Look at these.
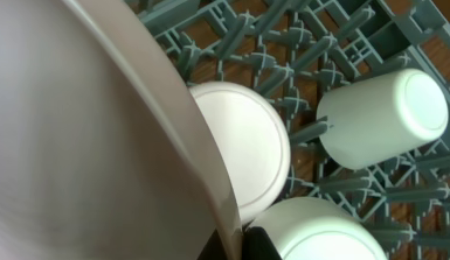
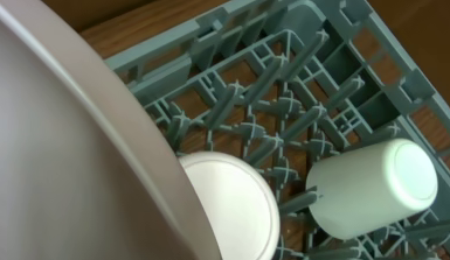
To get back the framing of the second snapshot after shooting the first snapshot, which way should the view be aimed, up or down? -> up
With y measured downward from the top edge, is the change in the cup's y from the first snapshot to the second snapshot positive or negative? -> positive
